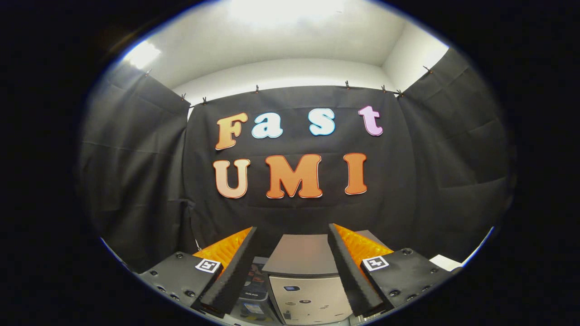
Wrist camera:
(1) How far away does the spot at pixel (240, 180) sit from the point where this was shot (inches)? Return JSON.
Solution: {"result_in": 39.0}
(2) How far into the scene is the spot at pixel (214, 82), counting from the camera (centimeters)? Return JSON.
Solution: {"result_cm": 156.4}
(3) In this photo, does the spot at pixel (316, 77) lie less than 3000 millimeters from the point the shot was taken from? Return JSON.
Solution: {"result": true}
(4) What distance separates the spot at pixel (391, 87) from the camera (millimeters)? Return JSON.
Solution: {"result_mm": 1293}
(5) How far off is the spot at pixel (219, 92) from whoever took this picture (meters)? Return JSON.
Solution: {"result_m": 1.472}
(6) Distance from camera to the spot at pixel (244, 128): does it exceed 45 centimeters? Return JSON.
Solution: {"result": true}
